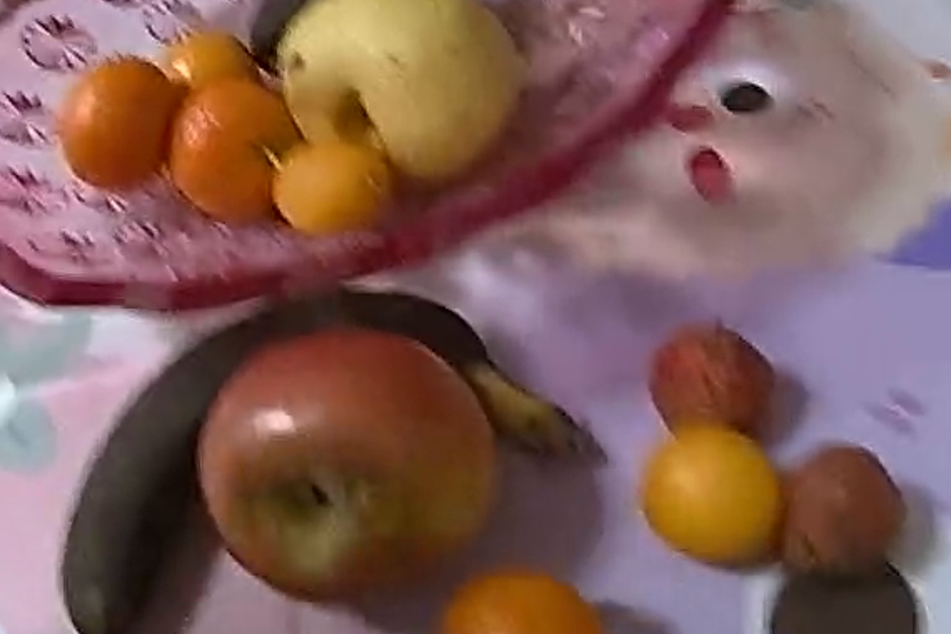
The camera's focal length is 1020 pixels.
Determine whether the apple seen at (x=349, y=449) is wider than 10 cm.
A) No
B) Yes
A
